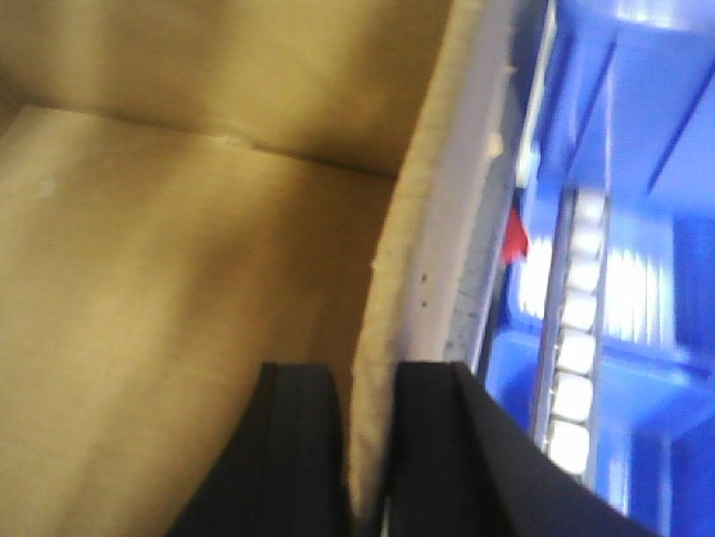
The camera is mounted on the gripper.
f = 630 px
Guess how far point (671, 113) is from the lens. Estimated at 44.8 cm.
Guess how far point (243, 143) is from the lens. Estimated at 35.9 cm.
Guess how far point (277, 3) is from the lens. Estimated at 25.7 cm.
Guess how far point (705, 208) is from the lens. Estimated at 55.1 cm.
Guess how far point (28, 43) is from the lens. Estimated at 33.4 cm.
